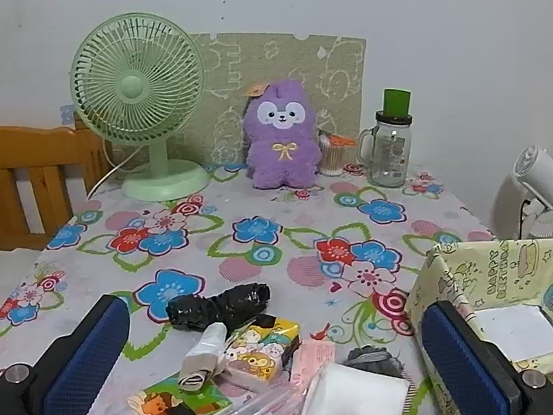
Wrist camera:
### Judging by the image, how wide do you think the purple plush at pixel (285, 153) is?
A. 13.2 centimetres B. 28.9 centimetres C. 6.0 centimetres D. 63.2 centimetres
A.

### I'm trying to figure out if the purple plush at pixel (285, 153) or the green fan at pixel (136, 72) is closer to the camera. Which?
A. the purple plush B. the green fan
B.

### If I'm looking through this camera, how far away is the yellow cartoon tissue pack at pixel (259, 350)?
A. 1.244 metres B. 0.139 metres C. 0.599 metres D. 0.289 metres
D.

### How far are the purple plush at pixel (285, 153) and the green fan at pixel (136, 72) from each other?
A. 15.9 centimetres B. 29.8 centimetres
B.

